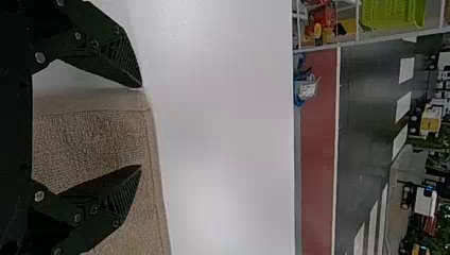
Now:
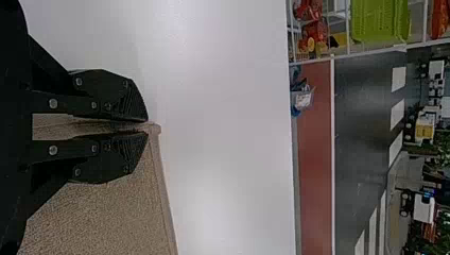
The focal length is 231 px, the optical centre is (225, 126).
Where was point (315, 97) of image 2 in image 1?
[320, 87]
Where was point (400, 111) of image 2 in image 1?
[406, 103]
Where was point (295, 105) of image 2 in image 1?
[299, 95]
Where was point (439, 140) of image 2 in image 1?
[445, 134]
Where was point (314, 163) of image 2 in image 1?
[317, 154]
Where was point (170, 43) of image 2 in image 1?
[149, 12]
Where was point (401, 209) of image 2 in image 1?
[402, 202]
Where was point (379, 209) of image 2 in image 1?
[380, 203]
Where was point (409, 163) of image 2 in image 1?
[412, 156]
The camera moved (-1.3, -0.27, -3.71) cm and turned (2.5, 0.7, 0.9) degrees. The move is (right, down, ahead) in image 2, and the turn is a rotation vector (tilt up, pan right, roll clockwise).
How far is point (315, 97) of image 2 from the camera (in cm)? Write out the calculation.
Same point in image 1: (320, 87)
Lens distortion: small
Without the rotation = (320, 87) rotated by (-2.5, -0.7, -0.9) degrees = (316, 96)
Shift in x = 316 - 315 = 1 px, too small to triangulate
Depth ≈ 245.9 cm
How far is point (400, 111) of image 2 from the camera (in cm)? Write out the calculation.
Same point in image 1: (406, 103)
Lens distortion: small
Without the rotation = (406, 103) rotated by (-2.5, -0.7, -0.9) degrees = (401, 111)
Shift in x = 401 - 400 = 1 px, too small to triangulate
Depth ≈ 642.2 cm
